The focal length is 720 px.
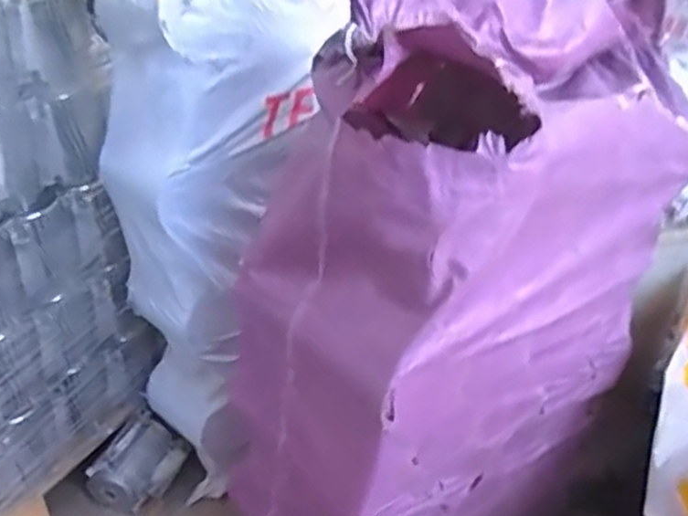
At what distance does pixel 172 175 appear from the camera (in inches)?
35.28

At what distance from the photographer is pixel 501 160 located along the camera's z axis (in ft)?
1.911

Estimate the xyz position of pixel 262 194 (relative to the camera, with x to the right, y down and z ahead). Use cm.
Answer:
(-11.3, -8.5, 100.7)

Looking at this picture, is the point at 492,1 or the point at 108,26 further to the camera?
the point at 108,26

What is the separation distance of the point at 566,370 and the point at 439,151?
0.383 metres

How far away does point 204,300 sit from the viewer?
1029mm

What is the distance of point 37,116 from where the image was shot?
939 millimetres

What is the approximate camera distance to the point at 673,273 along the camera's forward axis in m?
1.163

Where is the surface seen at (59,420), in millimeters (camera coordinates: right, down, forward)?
(-422, 242, 1043)

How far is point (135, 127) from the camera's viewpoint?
942 mm

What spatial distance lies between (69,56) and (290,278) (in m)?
0.426

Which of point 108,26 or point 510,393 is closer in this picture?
point 510,393

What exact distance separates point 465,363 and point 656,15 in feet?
1.568

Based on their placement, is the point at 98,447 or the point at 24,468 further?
the point at 98,447

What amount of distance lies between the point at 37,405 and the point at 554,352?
70.8cm

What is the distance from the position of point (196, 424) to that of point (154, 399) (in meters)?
0.083

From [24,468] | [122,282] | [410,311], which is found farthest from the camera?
[122,282]

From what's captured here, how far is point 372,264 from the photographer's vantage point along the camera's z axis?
666mm

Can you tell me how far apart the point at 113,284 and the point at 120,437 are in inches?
10.92

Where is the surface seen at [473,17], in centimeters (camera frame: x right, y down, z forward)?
(12.0, -22.2, 69.9)

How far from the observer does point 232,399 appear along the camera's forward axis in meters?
1.035

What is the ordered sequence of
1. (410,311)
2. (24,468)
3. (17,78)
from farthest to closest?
(24,468) > (17,78) > (410,311)

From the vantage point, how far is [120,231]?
107.2 cm
